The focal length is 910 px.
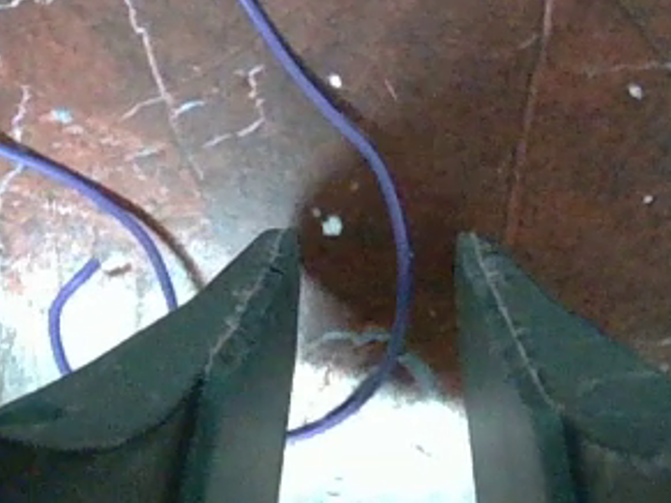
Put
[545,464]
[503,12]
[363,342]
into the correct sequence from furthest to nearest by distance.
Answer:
[363,342] > [503,12] > [545,464]

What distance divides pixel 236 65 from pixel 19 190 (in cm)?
4.7

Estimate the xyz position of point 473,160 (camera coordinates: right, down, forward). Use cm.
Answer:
(2.3, -1.5, 14.8)

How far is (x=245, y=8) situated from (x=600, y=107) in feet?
0.196

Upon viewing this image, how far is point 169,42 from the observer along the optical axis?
0.152 meters

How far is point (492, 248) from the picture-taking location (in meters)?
0.138

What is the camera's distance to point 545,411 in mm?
76

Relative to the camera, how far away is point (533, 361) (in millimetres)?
90

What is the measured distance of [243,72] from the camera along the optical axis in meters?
0.151

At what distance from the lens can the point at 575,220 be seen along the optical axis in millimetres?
147

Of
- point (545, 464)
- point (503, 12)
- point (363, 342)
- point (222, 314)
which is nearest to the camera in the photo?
point (545, 464)

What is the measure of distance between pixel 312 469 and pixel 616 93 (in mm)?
85

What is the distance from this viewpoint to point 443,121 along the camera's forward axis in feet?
0.481

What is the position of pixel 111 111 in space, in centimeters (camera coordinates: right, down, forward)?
(-3.9, -2.4, 15.7)

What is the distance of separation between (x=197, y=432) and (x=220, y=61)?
9.2 centimetres

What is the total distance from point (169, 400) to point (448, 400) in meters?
0.087

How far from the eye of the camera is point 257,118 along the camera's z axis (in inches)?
6.01

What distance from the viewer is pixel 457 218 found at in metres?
0.151

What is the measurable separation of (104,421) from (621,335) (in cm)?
10.1

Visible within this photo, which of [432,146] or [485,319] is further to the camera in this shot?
[432,146]

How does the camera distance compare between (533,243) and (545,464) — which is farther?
(533,243)

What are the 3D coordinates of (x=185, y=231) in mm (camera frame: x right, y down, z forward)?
(-26, -4, 161)

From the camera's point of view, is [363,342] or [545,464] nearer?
[545,464]
